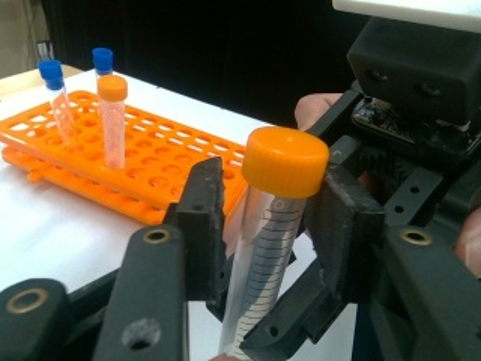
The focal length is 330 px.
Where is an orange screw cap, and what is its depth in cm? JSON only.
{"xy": [286, 161], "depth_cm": 8.0}
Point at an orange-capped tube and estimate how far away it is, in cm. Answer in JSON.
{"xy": [113, 84], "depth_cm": 23.2}
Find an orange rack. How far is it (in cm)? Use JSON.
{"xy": [137, 190], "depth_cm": 27.3}
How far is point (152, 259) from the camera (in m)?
0.061
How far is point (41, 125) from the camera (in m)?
0.323
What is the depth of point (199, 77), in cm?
121.3
